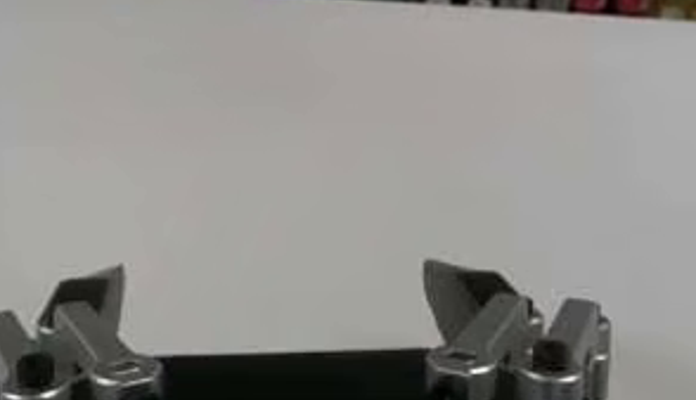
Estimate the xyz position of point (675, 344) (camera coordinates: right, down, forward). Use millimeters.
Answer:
(138, 61, 343)

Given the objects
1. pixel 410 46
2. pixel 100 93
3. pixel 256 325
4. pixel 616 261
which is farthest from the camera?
pixel 410 46

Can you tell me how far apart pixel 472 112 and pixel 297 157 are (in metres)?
0.121

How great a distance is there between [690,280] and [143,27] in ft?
1.250

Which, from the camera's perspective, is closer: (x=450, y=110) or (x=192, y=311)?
(x=192, y=311)

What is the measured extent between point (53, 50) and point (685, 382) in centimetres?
41.2

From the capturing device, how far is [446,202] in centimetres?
40.8

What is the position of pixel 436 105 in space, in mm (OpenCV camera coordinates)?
(54, -59, 489)

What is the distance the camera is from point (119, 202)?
15.05 inches

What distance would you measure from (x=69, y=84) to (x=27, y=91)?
26mm

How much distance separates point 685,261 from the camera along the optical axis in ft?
1.272

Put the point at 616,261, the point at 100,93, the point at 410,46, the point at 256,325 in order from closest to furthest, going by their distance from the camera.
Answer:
the point at 256,325 → the point at 616,261 → the point at 100,93 → the point at 410,46

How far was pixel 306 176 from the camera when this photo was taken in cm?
41.6

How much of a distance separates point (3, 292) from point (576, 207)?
0.283 meters

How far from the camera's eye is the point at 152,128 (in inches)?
17.27

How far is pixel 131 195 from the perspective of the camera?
0.388 metres

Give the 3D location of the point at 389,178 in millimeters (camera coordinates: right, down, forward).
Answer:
(21, -12, 420)

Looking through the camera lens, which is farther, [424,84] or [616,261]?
[424,84]

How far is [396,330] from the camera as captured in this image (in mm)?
333

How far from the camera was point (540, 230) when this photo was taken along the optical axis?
397 mm

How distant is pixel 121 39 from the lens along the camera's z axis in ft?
1.725

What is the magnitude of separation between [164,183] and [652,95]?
1.062 feet
